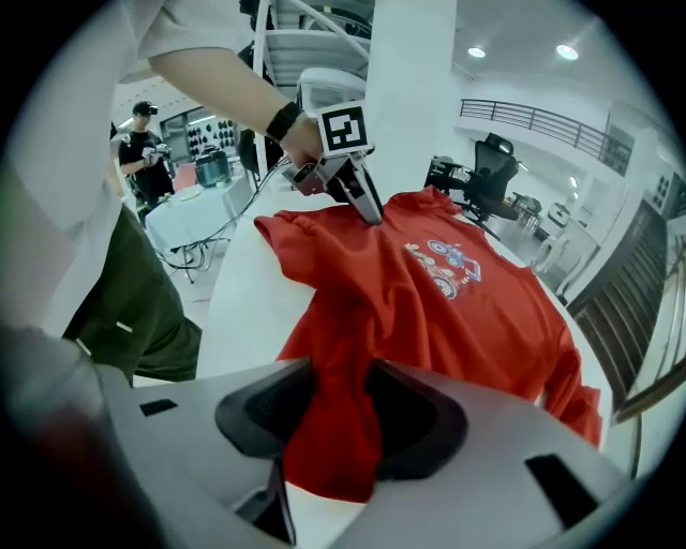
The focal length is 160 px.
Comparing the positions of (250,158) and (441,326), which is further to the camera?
(250,158)

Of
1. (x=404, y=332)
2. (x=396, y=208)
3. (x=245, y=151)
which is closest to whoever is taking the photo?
(x=404, y=332)

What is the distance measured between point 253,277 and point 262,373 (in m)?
0.133

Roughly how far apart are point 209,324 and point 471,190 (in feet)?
6.743

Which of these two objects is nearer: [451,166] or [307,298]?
[307,298]

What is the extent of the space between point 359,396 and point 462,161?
279.92 inches

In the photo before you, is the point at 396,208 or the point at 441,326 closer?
the point at 441,326

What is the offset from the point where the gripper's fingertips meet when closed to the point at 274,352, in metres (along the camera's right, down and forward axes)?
(-0.047, 0.004, 0.009)

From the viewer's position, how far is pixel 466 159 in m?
3.959

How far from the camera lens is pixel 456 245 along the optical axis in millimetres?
265

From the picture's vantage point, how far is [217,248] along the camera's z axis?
4.294 feet

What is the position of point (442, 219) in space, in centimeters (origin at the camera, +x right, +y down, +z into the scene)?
(24.5, -15.0, 34.8)

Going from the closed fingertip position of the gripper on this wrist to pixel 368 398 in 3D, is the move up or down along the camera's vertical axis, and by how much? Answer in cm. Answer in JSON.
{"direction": "down", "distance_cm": 3.8}

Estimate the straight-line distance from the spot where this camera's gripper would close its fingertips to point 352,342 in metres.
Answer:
0.026

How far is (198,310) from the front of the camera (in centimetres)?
91.8

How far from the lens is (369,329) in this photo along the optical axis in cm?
12.4

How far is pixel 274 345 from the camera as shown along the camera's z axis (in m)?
0.120

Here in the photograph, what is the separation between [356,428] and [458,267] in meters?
0.240

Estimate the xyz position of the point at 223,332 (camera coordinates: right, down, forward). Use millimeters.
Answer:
(-106, 47, 120)

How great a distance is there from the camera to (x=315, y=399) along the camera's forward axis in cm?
10.3

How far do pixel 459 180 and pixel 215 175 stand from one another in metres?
2.410

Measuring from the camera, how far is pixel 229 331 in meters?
0.122

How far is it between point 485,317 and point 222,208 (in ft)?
3.942

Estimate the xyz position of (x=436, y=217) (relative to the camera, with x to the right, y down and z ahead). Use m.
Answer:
(0.233, -0.156, 0.354)

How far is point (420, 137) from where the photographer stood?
1.581 ft

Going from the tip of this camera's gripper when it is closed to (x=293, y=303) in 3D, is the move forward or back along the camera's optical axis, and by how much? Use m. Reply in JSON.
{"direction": "forward", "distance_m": 0.043}

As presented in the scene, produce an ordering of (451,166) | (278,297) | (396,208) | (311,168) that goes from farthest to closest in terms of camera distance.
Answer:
(451,166) > (396,208) > (311,168) > (278,297)
